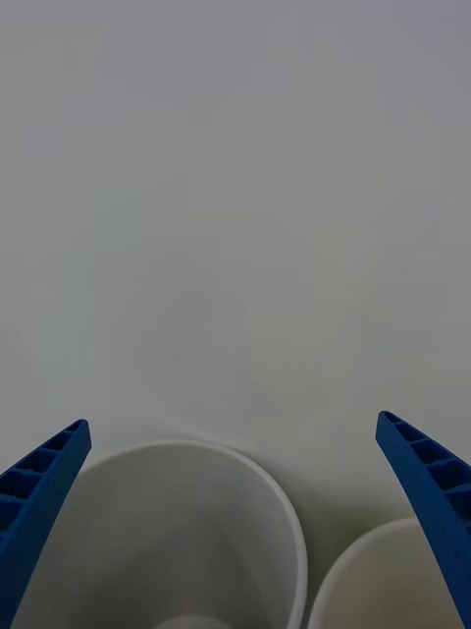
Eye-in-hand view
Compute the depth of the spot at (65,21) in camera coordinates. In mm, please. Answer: 280 mm.
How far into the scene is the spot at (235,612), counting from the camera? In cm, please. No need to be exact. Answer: About 33 cm from the camera.
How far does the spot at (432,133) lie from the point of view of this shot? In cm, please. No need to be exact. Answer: About 22 cm.
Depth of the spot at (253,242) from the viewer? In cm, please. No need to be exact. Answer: About 27 cm from the camera.
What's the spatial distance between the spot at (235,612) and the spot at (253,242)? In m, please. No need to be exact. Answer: I get 0.32 m.
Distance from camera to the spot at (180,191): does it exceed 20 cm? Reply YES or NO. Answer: YES
